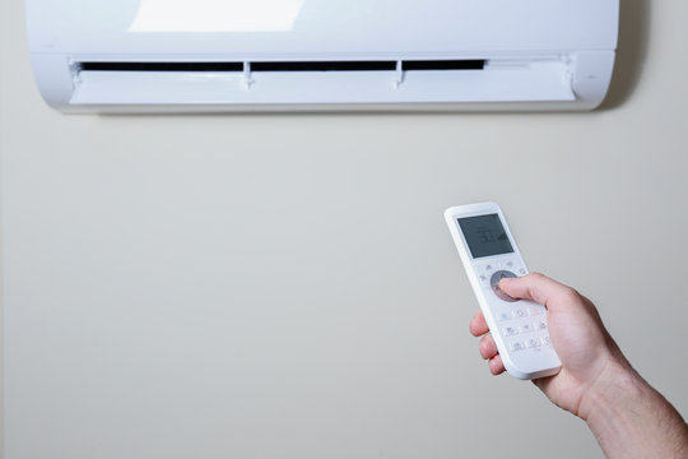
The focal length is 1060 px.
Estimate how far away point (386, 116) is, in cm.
128.7
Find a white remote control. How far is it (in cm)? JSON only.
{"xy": [494, 304], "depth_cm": 104.9}
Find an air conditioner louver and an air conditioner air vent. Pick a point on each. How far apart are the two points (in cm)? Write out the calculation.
Air conditioner louver: pixel (319, 82), depth: about 120.4 cm
Air conditioner air vent: pixel (296, 64), depth: about 122.1 cm
Gap in the image plane: about 3.5 cm
Depth gap = 122.1 - 120.4 = 1.7 cm
Straight-line distance = sqrt(gap in the image plane^2 + depth gap^2) = sqrt(3.5^2 + 1.7^2) = 3.9 cm
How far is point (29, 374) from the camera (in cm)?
131.1
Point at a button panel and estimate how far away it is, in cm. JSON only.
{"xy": [511, 310], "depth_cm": 104.7}
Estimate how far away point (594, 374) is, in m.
1.005
